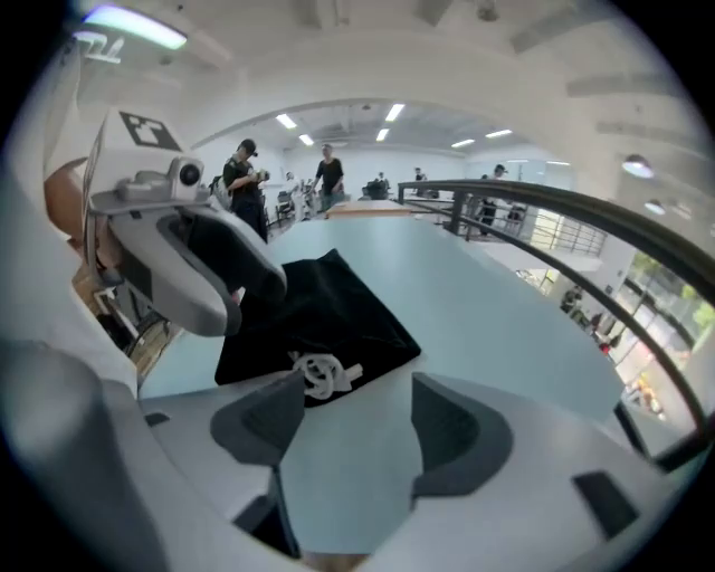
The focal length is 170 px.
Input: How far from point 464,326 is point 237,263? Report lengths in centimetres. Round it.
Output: approximately 30 centimetres
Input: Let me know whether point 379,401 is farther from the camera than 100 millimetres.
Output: yes
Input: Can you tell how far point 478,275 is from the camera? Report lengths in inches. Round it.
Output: approximately 15 inches
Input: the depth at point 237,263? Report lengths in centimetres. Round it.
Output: approximately 11 centimetres
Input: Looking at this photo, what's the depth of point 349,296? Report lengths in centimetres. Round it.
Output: approximately 28 centimetres
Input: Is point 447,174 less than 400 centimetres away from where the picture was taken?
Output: no
